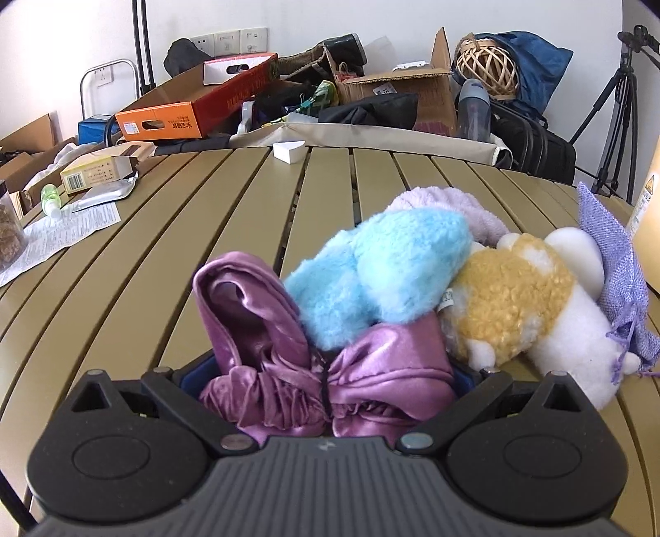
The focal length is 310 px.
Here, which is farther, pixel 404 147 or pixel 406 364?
pixel 404 147

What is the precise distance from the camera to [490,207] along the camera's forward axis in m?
0.31

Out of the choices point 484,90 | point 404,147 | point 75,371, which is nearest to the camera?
point 75,371

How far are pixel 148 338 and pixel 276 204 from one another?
0.18 m

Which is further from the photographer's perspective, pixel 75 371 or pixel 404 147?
pixel 404 147

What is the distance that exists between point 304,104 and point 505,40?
2.210 ft

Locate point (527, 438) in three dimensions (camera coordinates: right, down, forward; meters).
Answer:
(0.045, 0.037, 0.052)

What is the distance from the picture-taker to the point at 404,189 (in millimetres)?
328

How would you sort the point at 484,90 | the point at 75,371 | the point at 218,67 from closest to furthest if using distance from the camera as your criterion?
the point at 75,371
the point at 484,90
the point at 218,67

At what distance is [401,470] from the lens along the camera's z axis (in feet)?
0.16

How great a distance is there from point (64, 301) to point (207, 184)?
0.21 m

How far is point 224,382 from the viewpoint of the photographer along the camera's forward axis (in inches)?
4.04

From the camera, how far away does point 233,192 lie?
0.32 meters

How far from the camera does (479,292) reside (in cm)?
11.7

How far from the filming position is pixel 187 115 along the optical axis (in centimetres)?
42.7

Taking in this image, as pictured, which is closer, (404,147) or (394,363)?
(394,363)

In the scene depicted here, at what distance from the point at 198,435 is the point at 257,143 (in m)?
0.48

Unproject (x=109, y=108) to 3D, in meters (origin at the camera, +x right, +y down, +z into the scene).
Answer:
(-0.829, -0.636, 0.821)

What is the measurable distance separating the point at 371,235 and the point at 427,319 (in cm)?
3.9

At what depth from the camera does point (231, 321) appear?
110mm

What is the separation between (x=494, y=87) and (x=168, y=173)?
2.794ft

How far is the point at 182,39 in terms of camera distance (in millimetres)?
673

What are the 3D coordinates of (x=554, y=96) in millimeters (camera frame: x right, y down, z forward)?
(818, -651, 744)
